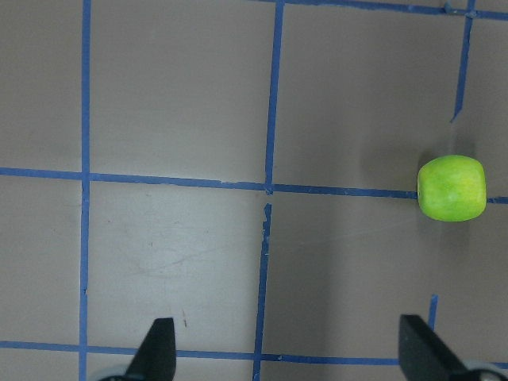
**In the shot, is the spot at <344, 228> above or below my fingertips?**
The spot at <344, 228> appears above the fingertips in the shot.

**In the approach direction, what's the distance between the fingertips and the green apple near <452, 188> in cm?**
Looking down the gripper's axis, the fingertips are behind the green apple near <452, 188> by 28.3 cm.

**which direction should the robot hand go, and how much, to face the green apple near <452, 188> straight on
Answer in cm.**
Lining up the fingers on the green apple near <452, 188> means moving them 21.9 cm right and 3.0 cm up.

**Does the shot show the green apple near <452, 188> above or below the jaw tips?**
In the shot, the green apple near <452, 188> is above the jaw tips.

